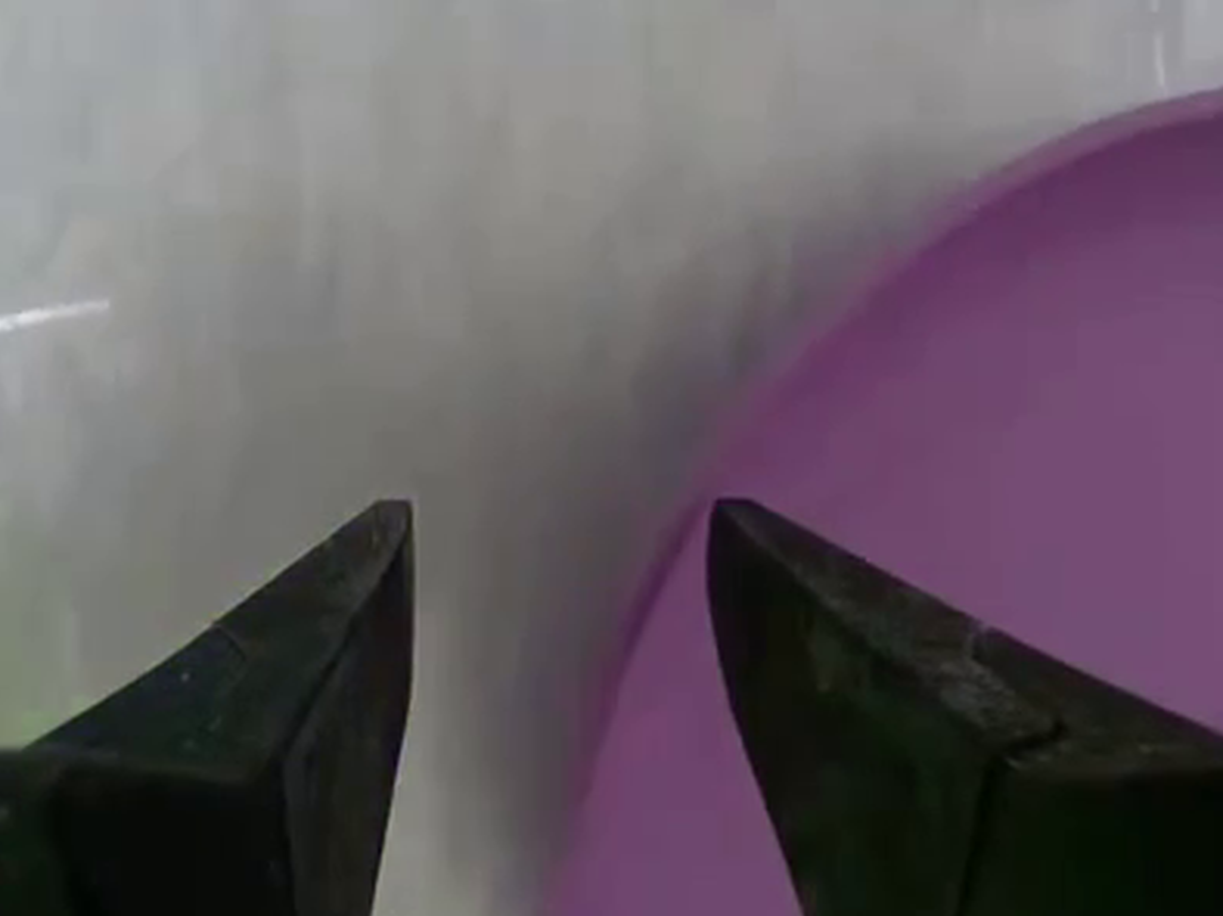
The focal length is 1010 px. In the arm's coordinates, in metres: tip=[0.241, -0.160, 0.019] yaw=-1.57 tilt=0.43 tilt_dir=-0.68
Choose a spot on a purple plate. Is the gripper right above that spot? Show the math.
Purple plate: at (1112, 423)
Where the gripper would land: (553, 552)
Error right in the picture ≈ 0.082 m
Error up in the picture ≈ 0.013 m
Picture right, in the arm's axes = (cos(yaw), sin(yaw)) = (cos(-1.57), sin(-1.57)) = (0.001, -1.000)
Picture up, in the arm's axes = (-sin(yaw), cos(yaw)) = (1.000, 0.001)
Move = error right × picture right + error up × picture up = 0.082 × (0.001, -1.000) + 0.013 × (1.000, 0.001) = (0.013, -0.082) m
Goal = tip + move = (0.241, -0.160) + (0.013, -0.082) = (0.254, -0.242) m
Distance to move = √(0.013² + (-0.082)²) = 0.083 m
Lined up (within 0.02 m)? 0.083 ≥ 0.02, so no
